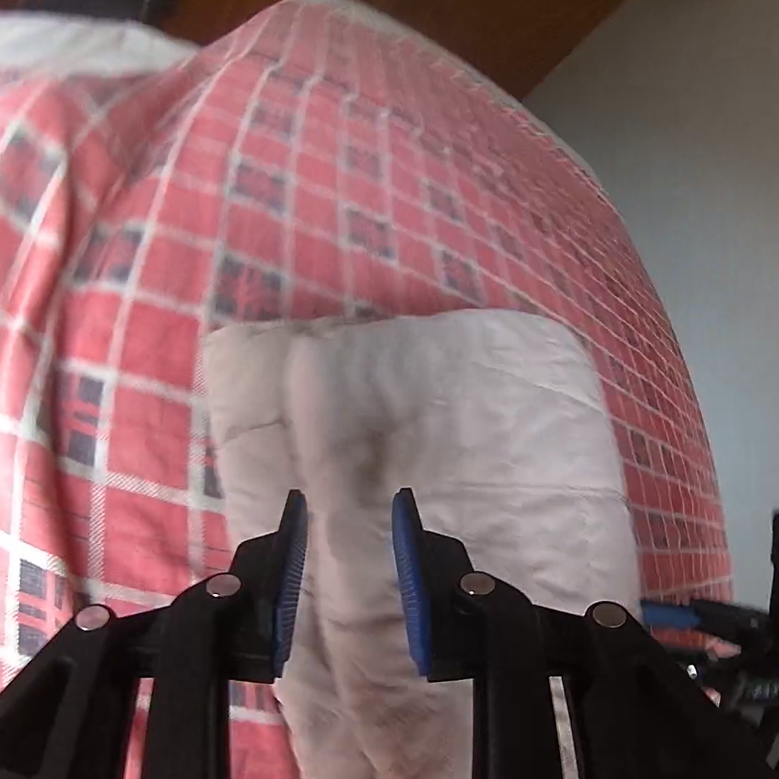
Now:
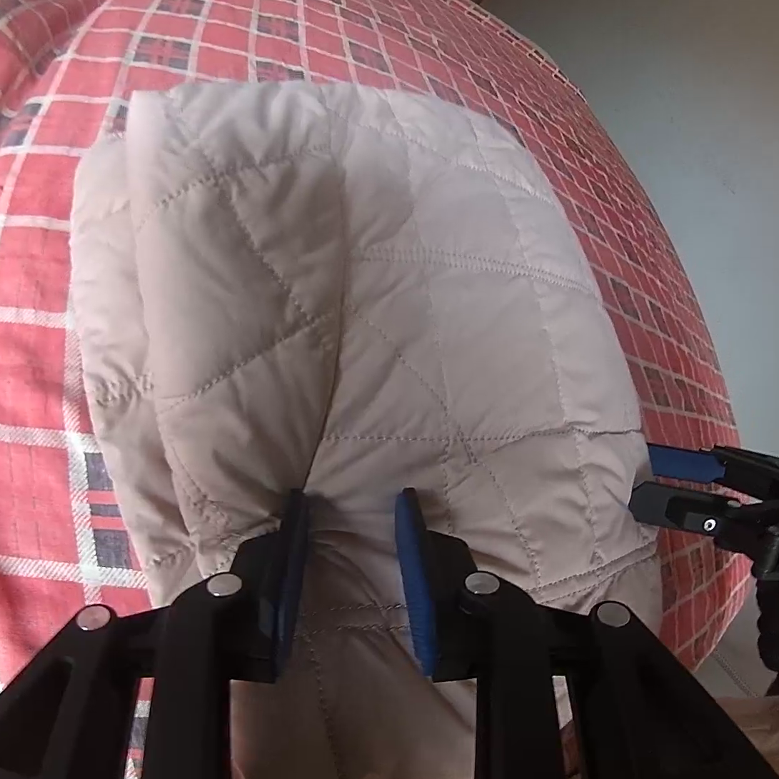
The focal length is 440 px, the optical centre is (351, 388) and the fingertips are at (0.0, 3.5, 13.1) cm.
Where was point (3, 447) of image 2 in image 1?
[133, 607]
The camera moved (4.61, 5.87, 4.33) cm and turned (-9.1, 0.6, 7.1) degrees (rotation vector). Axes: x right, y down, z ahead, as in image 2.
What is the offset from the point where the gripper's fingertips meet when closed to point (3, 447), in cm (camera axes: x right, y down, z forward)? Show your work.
Same point in image 1: (133, 607)
Lens distortion: too large to triangulate
Depth by eye ≈ 12.7 cm
Right of the camera ≈ -13.2 cm
Down from the camera ≈ 2.2 cm
From the fingertips = (right, down, depth) − fingertips = (-13.2, 2.2, 12.7) − (0.0, 3.5, 13.1) = (-13.2, -1.3, -0.4) cm
Between the fingers? no
